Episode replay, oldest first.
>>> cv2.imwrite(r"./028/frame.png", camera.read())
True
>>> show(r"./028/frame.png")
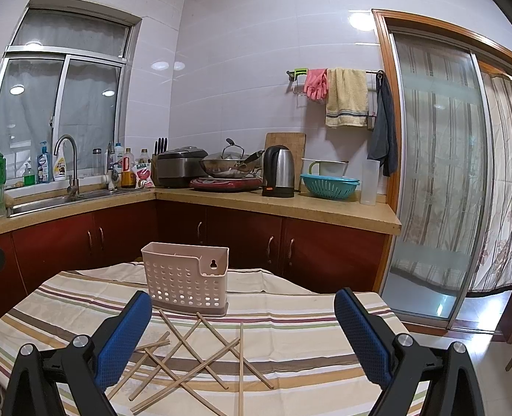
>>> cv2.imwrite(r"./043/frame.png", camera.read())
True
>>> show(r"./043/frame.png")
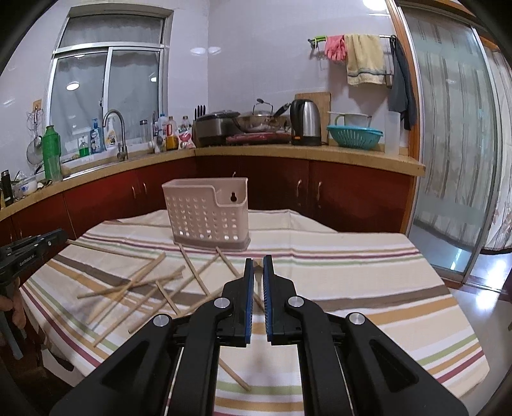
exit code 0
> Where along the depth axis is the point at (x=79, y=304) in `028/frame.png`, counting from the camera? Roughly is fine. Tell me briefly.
Somewhere near 40cm.
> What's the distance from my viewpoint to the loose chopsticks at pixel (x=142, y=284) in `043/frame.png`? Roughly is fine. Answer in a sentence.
Its depth is about 30cm.
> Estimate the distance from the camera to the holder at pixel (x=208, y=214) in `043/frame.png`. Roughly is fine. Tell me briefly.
Roughly 39cm.
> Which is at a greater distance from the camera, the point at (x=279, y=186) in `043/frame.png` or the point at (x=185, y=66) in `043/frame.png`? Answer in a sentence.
The point at (x=185, y=66) in `043/frame.png` is deeper.
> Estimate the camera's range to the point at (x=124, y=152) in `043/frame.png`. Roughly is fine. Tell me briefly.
Maybe 108cm.
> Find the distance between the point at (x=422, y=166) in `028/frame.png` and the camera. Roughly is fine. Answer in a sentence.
I'd estimate 114cm.
